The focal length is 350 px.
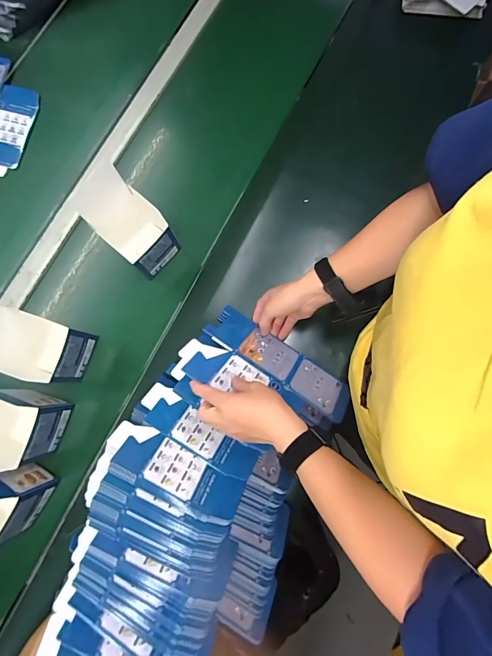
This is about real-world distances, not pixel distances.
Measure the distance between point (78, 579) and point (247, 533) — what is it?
0.20 meters

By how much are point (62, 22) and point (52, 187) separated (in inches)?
14.09

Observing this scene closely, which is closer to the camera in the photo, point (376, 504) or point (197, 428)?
point (376, 504)

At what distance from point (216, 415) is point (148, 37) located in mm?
903

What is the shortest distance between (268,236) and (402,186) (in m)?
0.25

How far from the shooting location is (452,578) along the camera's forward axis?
260 millimetres

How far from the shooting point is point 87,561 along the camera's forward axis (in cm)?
43.4

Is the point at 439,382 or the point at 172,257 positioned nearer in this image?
the point at 439,382

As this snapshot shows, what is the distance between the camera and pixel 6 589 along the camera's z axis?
552 mm

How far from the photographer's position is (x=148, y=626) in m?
0.42

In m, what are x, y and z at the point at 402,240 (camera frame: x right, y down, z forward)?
(0.184, -0.105, 0.408)

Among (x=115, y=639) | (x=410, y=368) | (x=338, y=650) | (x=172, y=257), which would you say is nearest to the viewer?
(x=410, y=368)

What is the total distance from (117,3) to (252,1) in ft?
0.99

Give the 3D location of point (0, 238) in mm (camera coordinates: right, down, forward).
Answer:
(-500, -187, 714)

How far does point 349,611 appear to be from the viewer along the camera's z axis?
1.20m

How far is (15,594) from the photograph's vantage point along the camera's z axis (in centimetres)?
54.9

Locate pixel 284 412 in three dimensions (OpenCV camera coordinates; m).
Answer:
(0.044, 0.093, 0.411)

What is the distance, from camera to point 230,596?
0.48 m

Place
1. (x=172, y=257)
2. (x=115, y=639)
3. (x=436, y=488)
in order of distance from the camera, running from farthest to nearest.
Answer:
(x=172, y=257) > (x=115, y=639) > (x=436, y=488)

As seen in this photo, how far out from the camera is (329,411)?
51.7 cm

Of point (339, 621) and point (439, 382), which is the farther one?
point (339, 621)

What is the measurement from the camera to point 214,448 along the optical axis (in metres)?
0.50

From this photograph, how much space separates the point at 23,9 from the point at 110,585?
0.96 meters
